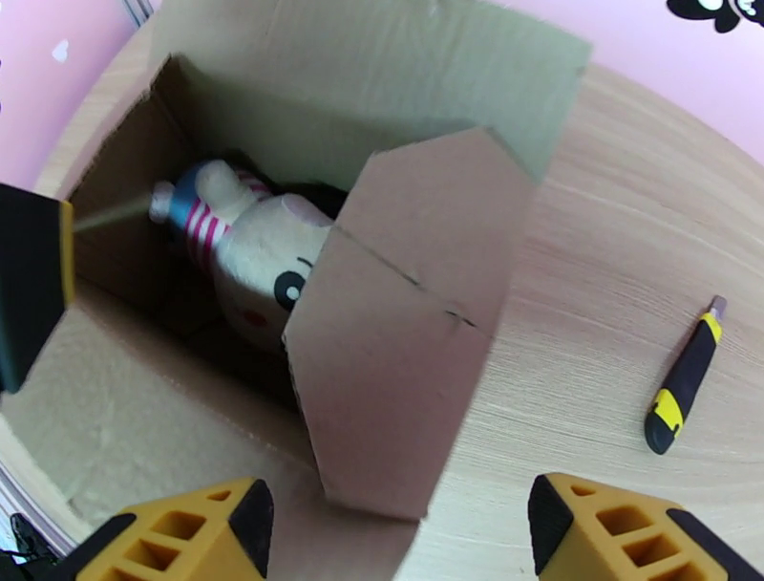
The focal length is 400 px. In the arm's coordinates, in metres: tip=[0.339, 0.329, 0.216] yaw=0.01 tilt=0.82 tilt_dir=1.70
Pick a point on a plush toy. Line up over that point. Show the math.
Plush toy: pixel (263, 263)
Going straight down, the gripper lands at: (414, 483)
Error right in the picture ~ -0.077 m
Error up in the picture ~ 0.099 m
Picture right, in the arm's axes = (cos(yaw), sin(yaw)) = (cos(0.01), sin(0.01)) = (1.000, 0.010)
Picture up, in the arm's axes = (-sin(yaw), cos(yaw)) = (-0.010, 1.000)
Move = error right * picture right + error up * picture up = -0.077 * (1.000, 0.010) + 0.099 * (-0.010, 1.000) = (-0.078, 0.098) m
Target = tip + move = (0.339, 0.329) + (-0.078, 0.098) = (0.261, 0.427) m
Length of the move = sqrt((-0.078)**2 + 0.098**2) = 0.125 m
Lined up before the move (within 0.02 m)? 0.125 >= 0.02, so no
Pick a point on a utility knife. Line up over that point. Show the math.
Utility knife: pixel (686, 377)
Going straight down, the gripper lands at: (414, 483)
Error right in the picture ~ 0.226 m
Error up in the picture ~ 0.038 m
Picture right, in the arm's axes = (cos(yaw), sin(yaw)) = (cos(0.01), sin(0.01)) = (1.000, 0.010)
Picture up, in the arm's axes = (-sin(yaw), cos(yaw)) = (-0.010, 1.000)
Move = error right * picture right + error up * picture up = 0.226 * (1.000, 0.010) + 0.038 * (-0.010, 1.000) = (0.226, 0.040) m
Target = tip + move = (0.339, 0.329) + (0.226, 0.040) = (0.565, 0.369) m
Length of the move = sqrt(0.226**2 + 0.040**2) = 0.230 m
Lined up before the move (within 0.02 m)? 0.230 >= 0.02, so no
